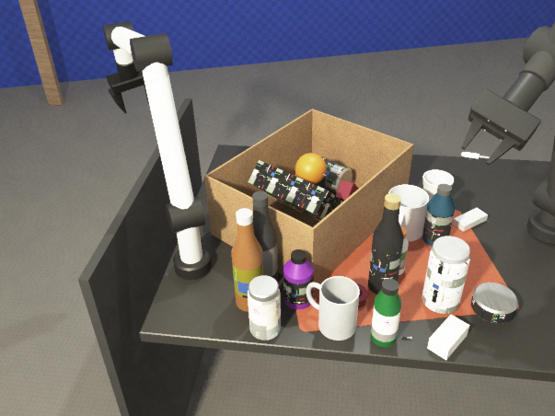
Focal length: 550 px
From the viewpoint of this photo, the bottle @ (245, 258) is 1050 mm away.
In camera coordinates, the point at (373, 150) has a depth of 1395 mm.
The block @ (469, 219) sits 1324 mm from the camera.
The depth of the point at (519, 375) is 1027 mm.
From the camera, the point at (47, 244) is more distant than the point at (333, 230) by 1284 mm.
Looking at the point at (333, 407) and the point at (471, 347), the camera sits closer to the point at (471, 347).
